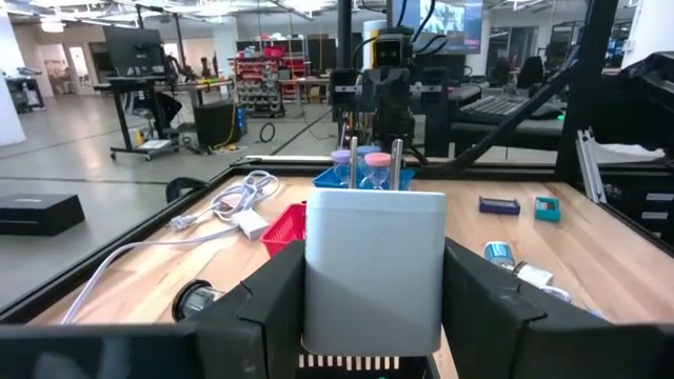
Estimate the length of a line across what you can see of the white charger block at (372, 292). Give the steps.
True size ≈ 4.4 cm
Endpoints: (370, 354), (377, 190)
Size in the image = √((377 − 370)² + (354 − 190)²) = 164 px
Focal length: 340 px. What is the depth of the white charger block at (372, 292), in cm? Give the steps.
Distance = focal length × true size ÷ size in the image = 340 × 4.4 ÷ 164 = 9.1 cm
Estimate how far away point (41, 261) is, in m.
2.092
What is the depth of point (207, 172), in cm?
360.4
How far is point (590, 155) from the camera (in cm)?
63.9
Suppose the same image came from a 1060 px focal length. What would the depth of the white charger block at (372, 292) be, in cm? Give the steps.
Distance = focal length × true size ÷ size in the image = 1060 × 4.4 ÷ 164 = 28.4 cm
